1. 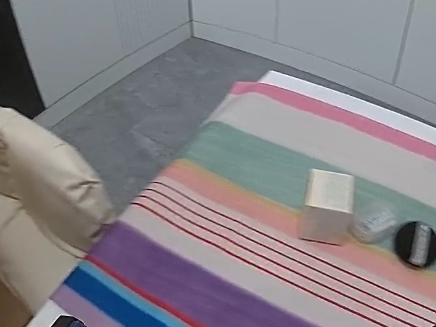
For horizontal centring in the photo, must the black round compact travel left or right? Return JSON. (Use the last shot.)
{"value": "left"}

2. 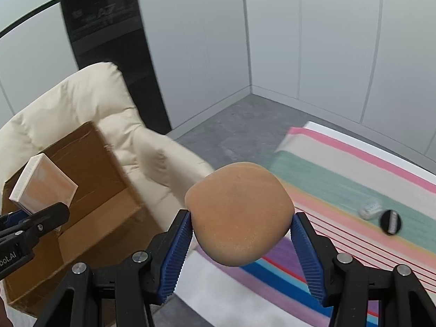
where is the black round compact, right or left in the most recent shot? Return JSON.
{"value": "right"}

